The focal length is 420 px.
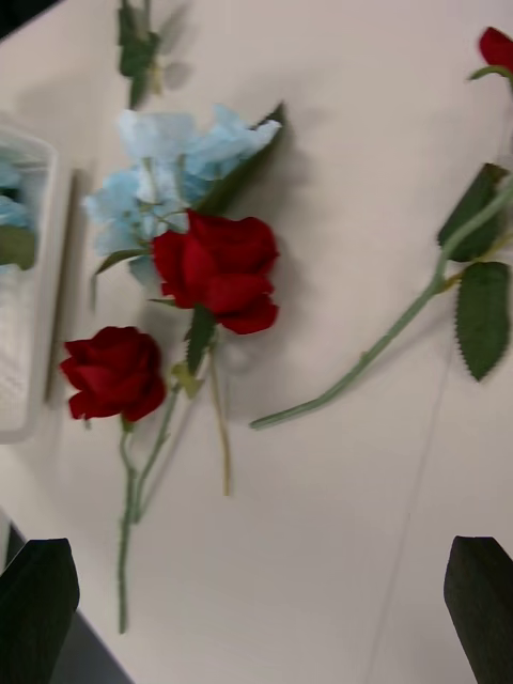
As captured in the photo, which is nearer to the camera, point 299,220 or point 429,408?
point 429,408

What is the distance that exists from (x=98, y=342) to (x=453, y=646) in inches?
13.00

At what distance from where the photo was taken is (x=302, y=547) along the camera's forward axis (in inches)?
11.25

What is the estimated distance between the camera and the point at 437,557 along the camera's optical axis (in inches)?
9.01

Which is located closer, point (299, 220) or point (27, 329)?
point (299, 220)

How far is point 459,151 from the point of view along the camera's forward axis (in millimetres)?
224

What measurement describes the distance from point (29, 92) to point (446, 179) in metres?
0.63

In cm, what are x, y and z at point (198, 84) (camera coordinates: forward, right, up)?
(36.1, -4.6, 22.4)

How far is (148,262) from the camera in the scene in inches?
14.03

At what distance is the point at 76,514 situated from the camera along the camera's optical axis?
0.49 meters

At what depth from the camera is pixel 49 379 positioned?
543mm

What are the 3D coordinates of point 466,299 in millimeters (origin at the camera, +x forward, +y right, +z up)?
(207, 107, 22)

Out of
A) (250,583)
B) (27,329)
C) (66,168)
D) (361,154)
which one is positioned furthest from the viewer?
(27,329)

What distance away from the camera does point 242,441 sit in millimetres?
324

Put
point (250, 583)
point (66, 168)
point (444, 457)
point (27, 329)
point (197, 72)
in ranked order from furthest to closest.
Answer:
point (27, 329), point (66, 168), point (197, 72), point (250, 583), point (444, 457)

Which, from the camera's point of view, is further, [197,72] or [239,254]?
[197,72]

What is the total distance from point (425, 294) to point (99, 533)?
424 mm

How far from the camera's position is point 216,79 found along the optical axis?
347 mm

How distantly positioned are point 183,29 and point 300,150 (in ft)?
0.65

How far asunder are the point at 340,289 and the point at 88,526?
1.315ft

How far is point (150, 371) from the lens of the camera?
1.226 ft

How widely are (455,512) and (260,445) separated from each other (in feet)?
0.45

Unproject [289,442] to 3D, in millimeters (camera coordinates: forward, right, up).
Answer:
(295, 27, -70)
